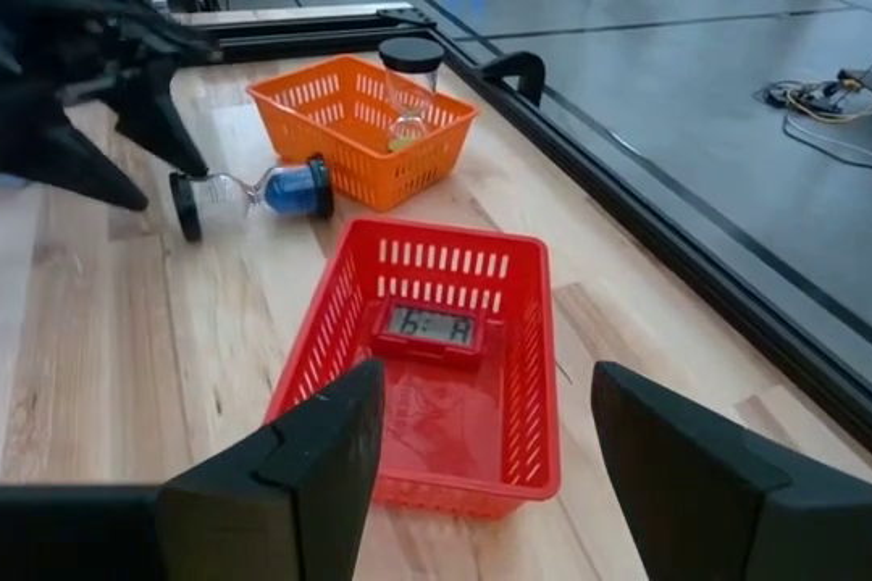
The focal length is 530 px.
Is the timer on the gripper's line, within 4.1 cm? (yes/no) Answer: No.
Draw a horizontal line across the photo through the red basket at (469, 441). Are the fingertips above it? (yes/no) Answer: Yes.
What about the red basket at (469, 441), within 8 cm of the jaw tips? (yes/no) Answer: No.
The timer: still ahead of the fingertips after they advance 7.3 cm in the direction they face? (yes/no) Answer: Yes.
